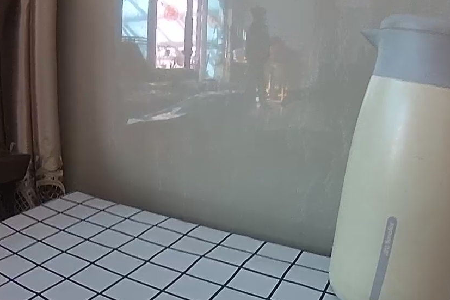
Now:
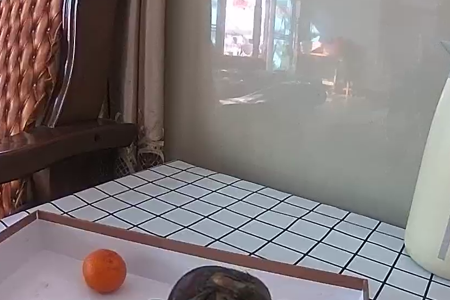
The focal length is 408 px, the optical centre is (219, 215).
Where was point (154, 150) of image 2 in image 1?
[52, 181]
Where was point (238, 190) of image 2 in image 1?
[135, 224]
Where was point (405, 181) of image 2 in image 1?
[330, 201]
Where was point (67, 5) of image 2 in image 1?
out of view
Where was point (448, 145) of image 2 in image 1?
[375, 160]
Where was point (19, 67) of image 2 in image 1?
out of view
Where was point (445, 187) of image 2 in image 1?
[374, 213]
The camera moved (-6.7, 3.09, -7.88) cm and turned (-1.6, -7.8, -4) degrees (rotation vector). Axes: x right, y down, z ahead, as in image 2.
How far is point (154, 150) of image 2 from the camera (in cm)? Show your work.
Same point in image 1: (52, 181)
Lens distortion: too large to triangulate
Estimated depth ~ 79.1 cm
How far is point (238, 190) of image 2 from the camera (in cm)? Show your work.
Same point in image 1: (135, 224)
Lens distortion: small
With the camera's turn undone = (135, 224) rotated by (1.6, 7.8, 4) degrees = (192, 209)
Parallax in x = 192 - 238 = -46 px
Pixels from centre = 192 - 219 = -27 px
Depth = (focal length * move right - pixels from centre * move ahead) / parallax = (408 * (-6.7) - (-27) * (-7.88)) / (-46) = (-2733.6 - 212.76) / (-46) = -2946.36 / (-46) = 64.1 cm
